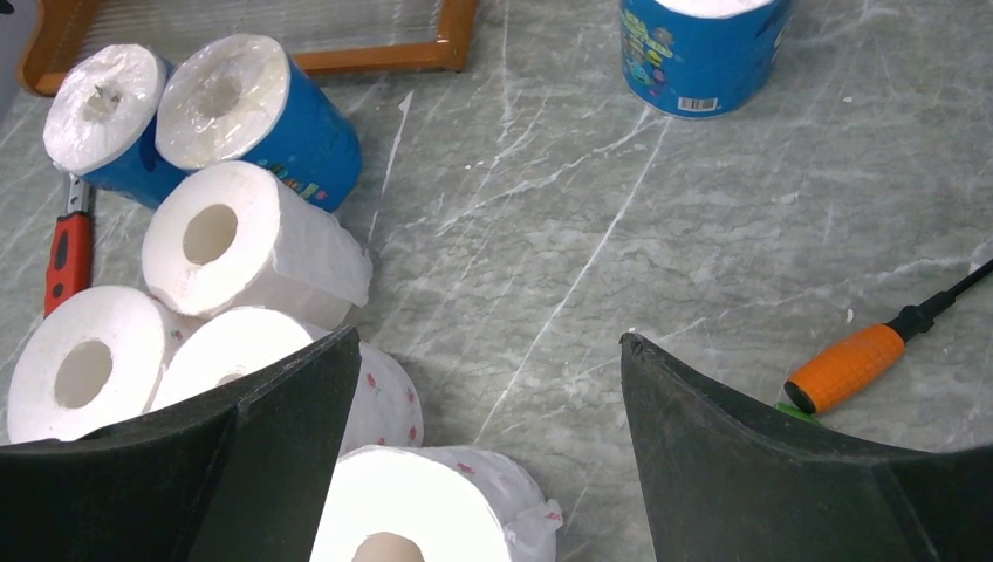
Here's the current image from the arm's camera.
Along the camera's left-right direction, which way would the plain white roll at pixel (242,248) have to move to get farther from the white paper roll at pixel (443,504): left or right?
left
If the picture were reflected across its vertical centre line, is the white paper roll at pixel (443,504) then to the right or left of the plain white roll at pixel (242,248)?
left
